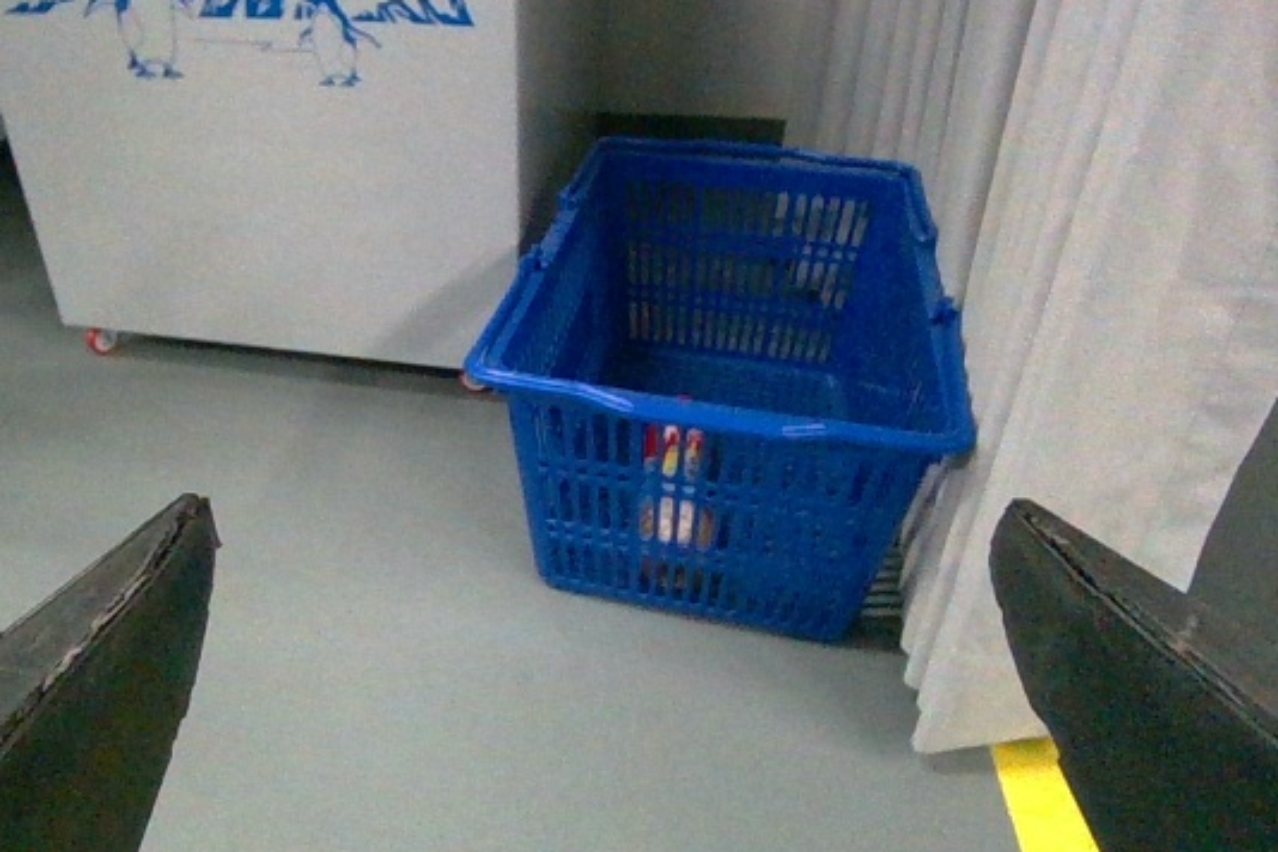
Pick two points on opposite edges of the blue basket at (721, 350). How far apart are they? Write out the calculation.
Real span: about 33.2 cm
Edge pixels: (473, 352), (969, 415)
Apparent span = sqrt((969 - 473)^2 + (415 - 352)^2) = 500 px
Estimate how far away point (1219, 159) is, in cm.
42.0
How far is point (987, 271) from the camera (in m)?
0.631
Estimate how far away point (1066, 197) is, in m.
0.487
